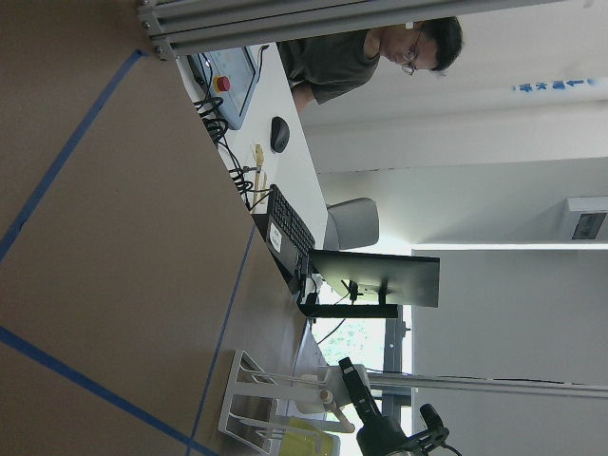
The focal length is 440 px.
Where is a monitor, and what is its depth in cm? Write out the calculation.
Pixel: (387, 279)
Edge pixels: (321, 274), (438, 282)
Span in the image = √((438 − 321)² + (282 − 274)²) = 117 px
True span ≈ 31.2 cm
Distance = focal length × true span ÷ span in the image = 440 × 31.2 ÷ 117 = 117.3 cm
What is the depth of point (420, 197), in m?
2.553
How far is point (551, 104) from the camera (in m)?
2.306
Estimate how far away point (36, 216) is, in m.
0.387
